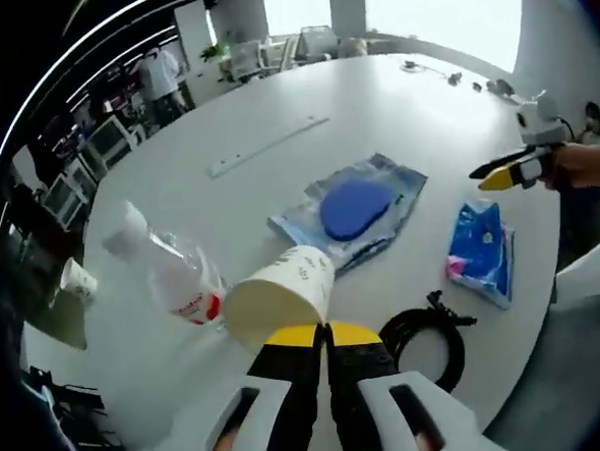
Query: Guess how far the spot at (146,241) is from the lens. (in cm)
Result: 11
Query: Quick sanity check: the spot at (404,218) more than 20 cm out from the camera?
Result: yes
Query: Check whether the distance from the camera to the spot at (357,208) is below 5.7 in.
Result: no
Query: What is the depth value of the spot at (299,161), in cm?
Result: 38
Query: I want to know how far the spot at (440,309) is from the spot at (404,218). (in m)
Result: 0.13
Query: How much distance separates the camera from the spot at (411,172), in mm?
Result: 285
